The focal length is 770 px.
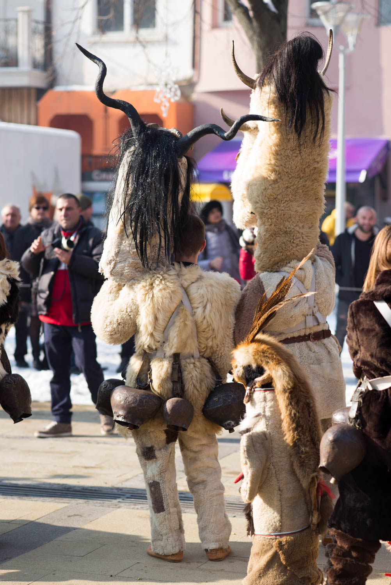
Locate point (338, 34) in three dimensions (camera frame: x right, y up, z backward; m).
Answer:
(3.41, 6.15, -18.23)

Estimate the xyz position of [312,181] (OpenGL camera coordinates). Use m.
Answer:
(0.64, 0.61, -4.20)

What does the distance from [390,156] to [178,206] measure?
15909 mm

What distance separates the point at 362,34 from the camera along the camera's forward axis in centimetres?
1847

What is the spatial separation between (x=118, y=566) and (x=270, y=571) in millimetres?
992

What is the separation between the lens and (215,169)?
18.6m

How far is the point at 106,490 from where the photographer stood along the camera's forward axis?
5.19 meters

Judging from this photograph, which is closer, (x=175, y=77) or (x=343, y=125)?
(x=343, y=125)

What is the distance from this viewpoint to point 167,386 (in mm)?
3889

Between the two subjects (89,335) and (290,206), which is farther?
(89,335)

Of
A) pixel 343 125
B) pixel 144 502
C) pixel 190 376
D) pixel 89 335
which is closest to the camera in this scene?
pixel 190 376

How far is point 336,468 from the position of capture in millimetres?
3021

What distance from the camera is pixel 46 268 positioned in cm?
678

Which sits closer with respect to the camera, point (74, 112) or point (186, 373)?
point (186, 373)

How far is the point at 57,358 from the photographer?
261 inches

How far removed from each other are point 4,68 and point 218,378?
19330mm

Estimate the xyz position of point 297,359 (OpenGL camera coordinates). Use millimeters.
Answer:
(540, -355, -4043)

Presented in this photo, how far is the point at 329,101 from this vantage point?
13.9 feet

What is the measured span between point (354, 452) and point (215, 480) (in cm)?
117

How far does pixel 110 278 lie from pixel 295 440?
4.61 feet

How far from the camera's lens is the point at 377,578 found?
3.77 metres

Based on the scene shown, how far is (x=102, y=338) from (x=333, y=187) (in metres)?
16.1

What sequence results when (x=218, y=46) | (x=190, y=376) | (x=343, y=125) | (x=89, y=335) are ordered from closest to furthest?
(x=190, y=376) → (x=89, y=335) → (x=343, y=125) → (x=218, y=46)
